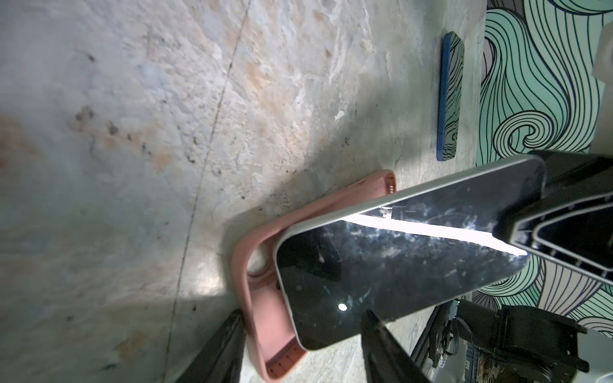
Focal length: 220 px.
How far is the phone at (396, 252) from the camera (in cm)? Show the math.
Physical size ≈ 14.5 cm
Endpoints: (283, 295), (538, 199)
Size in pixels = √((538 - 283)² + (295 - 199)²) = 272 px
Distance from the camera = focal length × physical size / size in pixels = 220 × 14.5 / 272 = 11.7 cm
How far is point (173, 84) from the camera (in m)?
0.07
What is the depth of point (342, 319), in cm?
11.0
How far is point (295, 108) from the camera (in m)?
0.11
